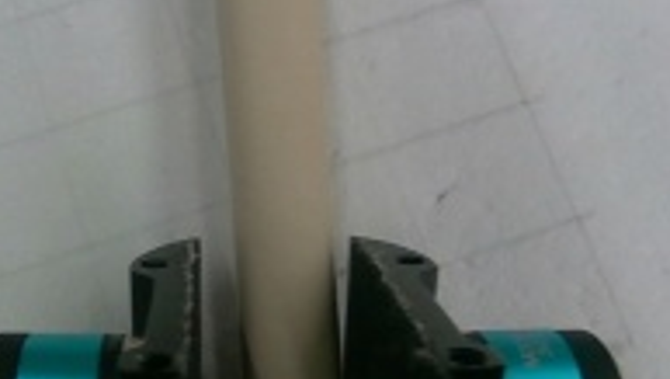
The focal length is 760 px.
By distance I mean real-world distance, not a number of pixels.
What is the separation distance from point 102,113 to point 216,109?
1.8 centimetres

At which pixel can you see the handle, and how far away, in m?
[269, 71], 0.115 m

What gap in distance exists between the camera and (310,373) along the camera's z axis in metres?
0.093

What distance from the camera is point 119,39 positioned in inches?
4.68

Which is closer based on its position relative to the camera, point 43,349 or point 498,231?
point 43,349

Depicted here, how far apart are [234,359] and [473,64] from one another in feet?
0.203

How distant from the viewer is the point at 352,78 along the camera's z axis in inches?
4.86

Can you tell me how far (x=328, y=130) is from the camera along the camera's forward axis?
119mm

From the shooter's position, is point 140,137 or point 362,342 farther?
point 140,137

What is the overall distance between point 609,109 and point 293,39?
51mm

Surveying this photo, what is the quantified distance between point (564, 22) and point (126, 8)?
70 millimetres

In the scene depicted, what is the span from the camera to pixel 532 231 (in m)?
0.121

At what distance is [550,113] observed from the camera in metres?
0.127

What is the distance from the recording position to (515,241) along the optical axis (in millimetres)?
120

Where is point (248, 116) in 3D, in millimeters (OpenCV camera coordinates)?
(-13, -11, 111)

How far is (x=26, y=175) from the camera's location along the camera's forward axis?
0.110 m

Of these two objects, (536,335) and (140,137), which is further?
(140,137)

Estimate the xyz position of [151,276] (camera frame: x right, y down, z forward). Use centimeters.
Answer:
(-2.0, 1.0, 8.1)
